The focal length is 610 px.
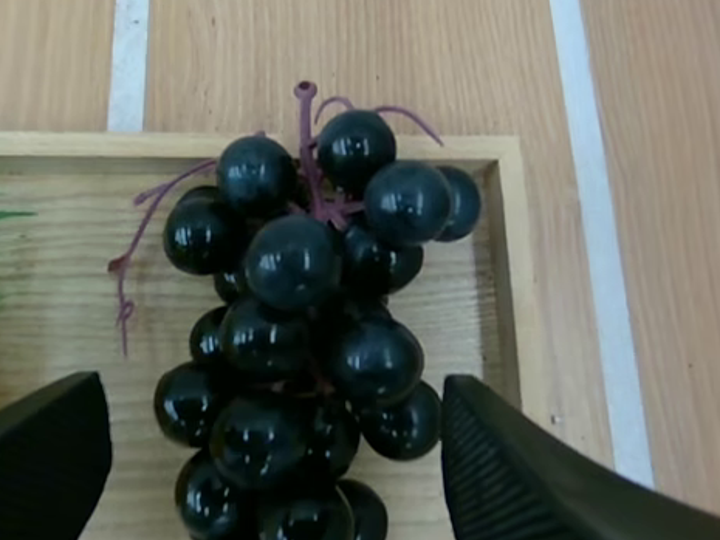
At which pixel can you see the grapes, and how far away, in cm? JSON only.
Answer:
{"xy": [301, 355], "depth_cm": 14.2}

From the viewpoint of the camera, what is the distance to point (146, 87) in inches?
8.14

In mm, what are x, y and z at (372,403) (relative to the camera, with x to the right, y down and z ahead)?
(3, 31, 141)

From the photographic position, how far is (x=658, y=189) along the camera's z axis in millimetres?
218

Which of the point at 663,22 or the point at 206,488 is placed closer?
the point at 206,488

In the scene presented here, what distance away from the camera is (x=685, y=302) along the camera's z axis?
21.1cm

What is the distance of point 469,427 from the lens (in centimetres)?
10.2

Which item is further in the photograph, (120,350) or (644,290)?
(644,290)

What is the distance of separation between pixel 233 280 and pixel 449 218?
0.197ft

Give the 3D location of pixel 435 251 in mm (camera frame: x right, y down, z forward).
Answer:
(25, -6, 198)

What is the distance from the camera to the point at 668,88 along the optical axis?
226 mm

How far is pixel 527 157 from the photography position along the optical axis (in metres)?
0.215

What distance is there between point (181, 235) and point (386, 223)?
5.4 cm

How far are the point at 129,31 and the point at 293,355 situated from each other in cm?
14.4

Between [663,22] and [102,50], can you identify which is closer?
[102,50]

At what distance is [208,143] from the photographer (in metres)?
0.182

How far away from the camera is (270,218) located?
0.519ft

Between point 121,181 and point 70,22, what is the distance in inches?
2.72
